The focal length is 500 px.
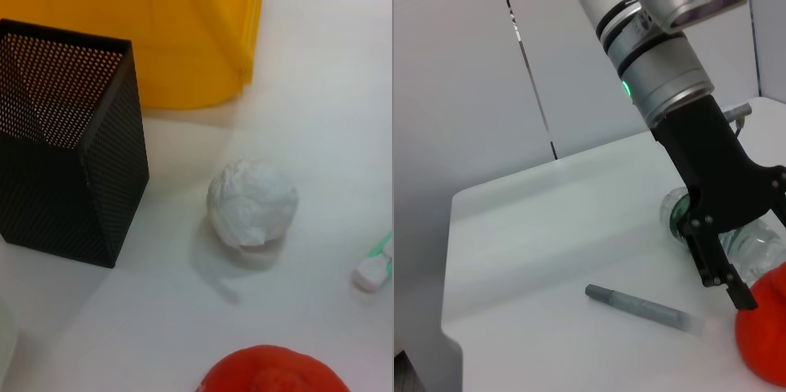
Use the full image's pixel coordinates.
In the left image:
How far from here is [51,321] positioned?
0.896 ft

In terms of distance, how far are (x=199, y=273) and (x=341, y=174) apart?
0.386ft

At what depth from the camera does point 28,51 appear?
0.261 meters

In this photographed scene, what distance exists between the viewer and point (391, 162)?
33.5 centimetres

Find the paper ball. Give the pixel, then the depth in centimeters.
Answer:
[253, 204], 27.4 centimeters

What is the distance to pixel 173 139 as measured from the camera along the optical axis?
0.349m

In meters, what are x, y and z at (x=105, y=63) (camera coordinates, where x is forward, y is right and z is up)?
(0.252, -0.046, 0.067)

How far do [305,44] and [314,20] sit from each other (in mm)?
33

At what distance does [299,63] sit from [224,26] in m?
0.121

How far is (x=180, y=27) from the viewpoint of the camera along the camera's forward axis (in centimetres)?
29.4

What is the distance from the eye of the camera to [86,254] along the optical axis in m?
0.285

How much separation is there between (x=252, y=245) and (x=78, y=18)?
170mm

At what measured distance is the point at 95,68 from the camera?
257mm

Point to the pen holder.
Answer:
[44, 139]

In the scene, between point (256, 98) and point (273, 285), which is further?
point (256, 98)

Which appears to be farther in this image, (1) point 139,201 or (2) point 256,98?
(2) point 256,98

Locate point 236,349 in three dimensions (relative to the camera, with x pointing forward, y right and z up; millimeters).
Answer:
(263, 21, -81)

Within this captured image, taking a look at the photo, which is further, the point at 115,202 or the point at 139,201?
the point at 139,201

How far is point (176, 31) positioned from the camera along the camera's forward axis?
0.975ft
